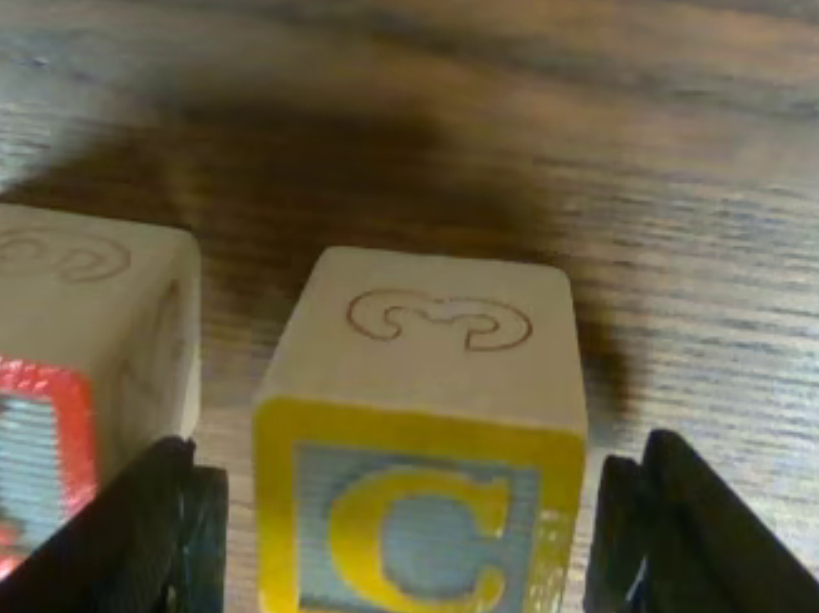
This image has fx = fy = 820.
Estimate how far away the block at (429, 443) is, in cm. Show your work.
True span ≈ 2.9 cm
Endpoints: (254, 443), (584, 443)
Span in the image = 584 − 254 = 330 px
Depth = focal length × true span ÷ span in the image = 820 × 2.9 ÷ 330 = 7.2 cm
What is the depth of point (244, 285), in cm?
10.4
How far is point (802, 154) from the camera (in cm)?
8.6
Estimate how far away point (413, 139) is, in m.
0.092
